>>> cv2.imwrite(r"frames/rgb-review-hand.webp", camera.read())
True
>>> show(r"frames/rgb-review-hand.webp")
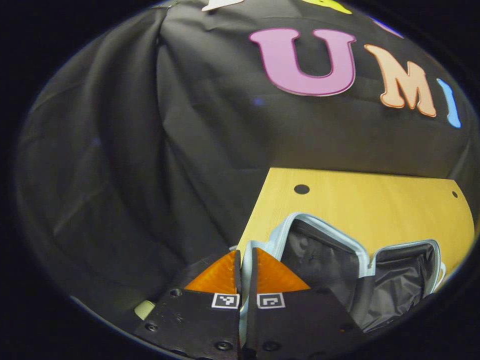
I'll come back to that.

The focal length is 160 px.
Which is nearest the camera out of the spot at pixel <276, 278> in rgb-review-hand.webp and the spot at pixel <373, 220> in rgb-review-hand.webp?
In the depth comparison of the spot at pixel <276, 278> in rgb-review-hand.webp and the spot at pixel <373, 220> in rgb-review-hand.webp, the closer one is the spot at pixel <276, 278> in rgb-review-hand.webp.
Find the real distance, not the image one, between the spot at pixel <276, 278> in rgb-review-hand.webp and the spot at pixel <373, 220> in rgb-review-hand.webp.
The actual distance between the spot at pixel <276, 278> in rgb-review-hand.webp and the spot at pixel <373, 220> in rgb-review-hand.webp is close to 447 mm.
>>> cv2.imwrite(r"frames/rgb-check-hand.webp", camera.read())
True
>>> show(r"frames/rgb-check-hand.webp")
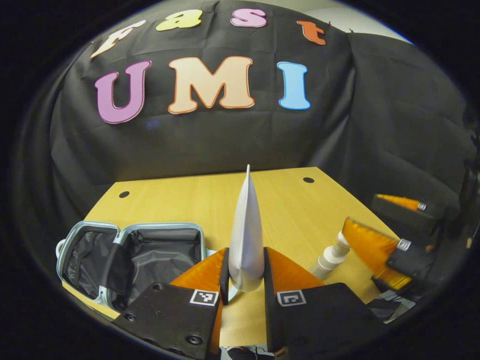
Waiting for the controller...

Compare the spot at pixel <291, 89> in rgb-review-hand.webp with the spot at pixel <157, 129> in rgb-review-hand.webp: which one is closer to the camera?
Comparing the spot at pixel <291, 89> in rgb-review-hand.webp with the spot at pixel <157, 129> in rgb-review-hand.webp, the nearer to the camera is the spot at pixel <291, 89> in rgb-review-hand.webp.
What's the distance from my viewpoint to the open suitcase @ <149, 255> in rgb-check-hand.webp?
Along the camera's viewing axis, the open suitcase @ <149, 255> in rgb-check-hand.webp is 316 mm out.
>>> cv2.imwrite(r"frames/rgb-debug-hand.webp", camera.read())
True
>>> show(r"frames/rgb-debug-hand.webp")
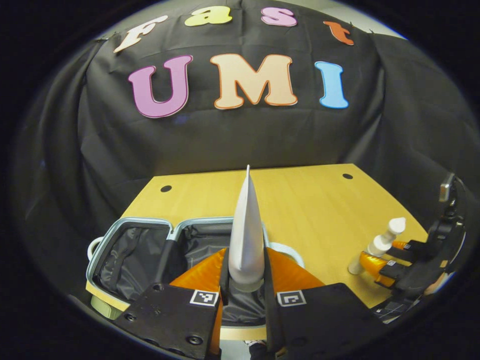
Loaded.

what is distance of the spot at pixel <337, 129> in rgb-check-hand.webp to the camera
The spot at pixel <337, 129> in rgb-check-hand.webp appears at a camera distance of 744 mm.
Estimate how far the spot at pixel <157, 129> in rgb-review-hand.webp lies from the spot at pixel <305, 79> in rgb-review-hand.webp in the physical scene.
The actual distance between the spot at pixel <305, 79> in rgb-review-hand.webp and the spot at pixel <157, 129> in rgb-review-hand.webp is close to 620 mm.
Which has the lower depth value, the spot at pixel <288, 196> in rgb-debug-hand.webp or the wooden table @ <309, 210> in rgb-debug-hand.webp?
Comparing the spot at pixel <288, 196> in rgb-debug-hand.webp with the wooden table @ <309, 210> in rgb-debug-hand.webp, the nearer to the camera is the wooden table @ <309, 210> in rgb-debug-hand.webp.
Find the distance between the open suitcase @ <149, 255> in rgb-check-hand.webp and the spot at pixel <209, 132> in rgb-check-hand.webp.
The straight-line distance between the open suitcase @ <149, 255> in rgb-check-hand.webp and the spot at pixel <209, 132> in rgb-check-hand.webp is 583 mm.
